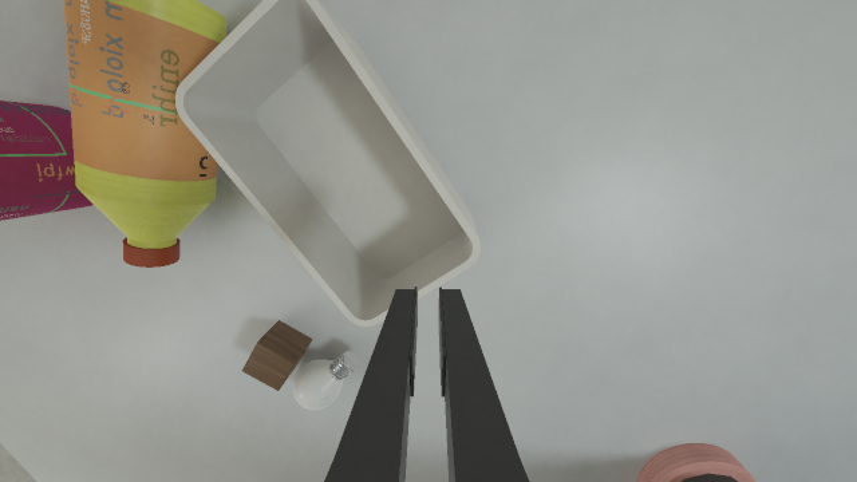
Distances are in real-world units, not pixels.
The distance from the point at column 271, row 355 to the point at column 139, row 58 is 199 mm.
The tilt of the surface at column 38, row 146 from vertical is 0 deg.
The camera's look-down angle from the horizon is 73 deg.
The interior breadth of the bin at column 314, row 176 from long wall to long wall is 83 mm.
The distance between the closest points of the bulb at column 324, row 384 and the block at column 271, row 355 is 5 mm.
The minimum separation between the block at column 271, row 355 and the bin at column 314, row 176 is 83 mm.
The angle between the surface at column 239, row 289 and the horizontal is 0 deg.
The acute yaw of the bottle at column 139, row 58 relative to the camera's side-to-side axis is 75 deg.
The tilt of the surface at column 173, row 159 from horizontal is 58 deg.
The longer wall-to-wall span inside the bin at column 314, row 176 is 153 mm.
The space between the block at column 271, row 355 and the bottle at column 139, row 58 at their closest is 81 mm.
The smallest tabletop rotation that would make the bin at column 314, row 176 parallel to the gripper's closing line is 55 deg.
